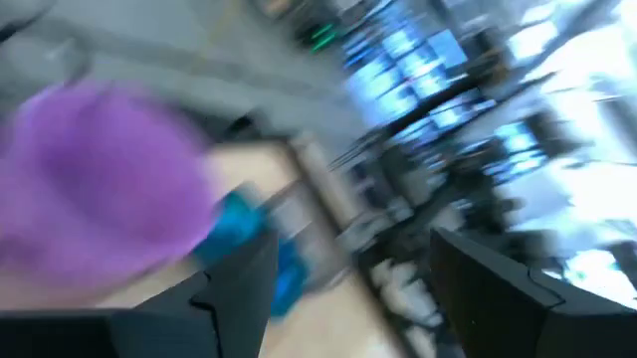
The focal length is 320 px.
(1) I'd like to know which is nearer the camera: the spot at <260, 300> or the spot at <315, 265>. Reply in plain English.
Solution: The spot at <260, 300> is closer to the camera.
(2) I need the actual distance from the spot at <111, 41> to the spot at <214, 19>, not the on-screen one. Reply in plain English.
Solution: Estimated: 112.8cm.
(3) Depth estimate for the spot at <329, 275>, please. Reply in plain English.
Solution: 63.1cm.
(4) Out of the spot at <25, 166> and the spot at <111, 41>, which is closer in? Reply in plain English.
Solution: The spot at <25, 166> is closer to the camera.
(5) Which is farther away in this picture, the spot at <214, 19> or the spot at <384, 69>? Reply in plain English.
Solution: the spot at <384, 69>
